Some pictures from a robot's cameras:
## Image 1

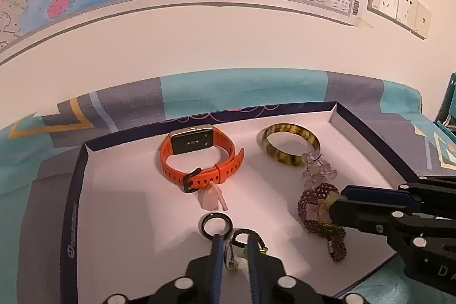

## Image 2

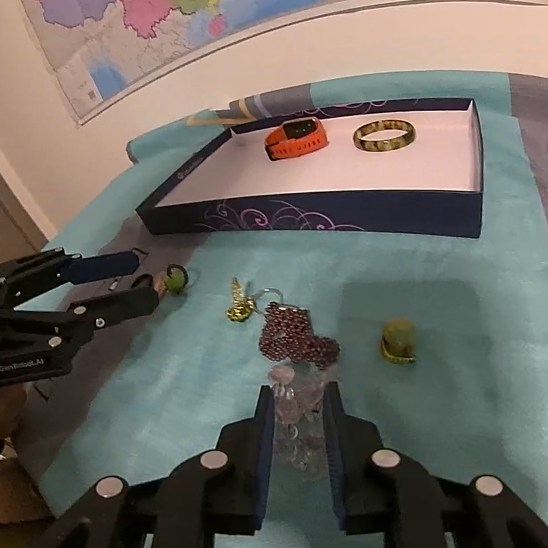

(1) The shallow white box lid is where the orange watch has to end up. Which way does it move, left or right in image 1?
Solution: Left
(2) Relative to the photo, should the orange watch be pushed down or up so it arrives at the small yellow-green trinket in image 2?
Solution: Down
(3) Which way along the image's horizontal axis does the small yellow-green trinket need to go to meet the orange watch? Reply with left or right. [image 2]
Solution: Left
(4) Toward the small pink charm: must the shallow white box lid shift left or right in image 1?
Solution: Right
